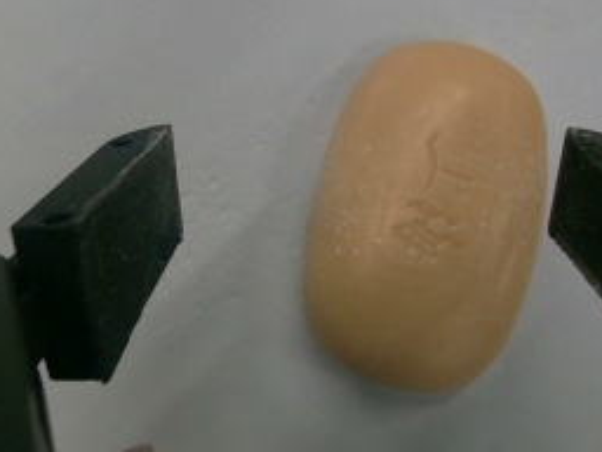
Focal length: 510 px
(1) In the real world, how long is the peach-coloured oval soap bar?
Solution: 9.0cm.
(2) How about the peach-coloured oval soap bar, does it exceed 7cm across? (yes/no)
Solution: No.
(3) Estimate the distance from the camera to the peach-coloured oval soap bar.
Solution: 12.3cm.
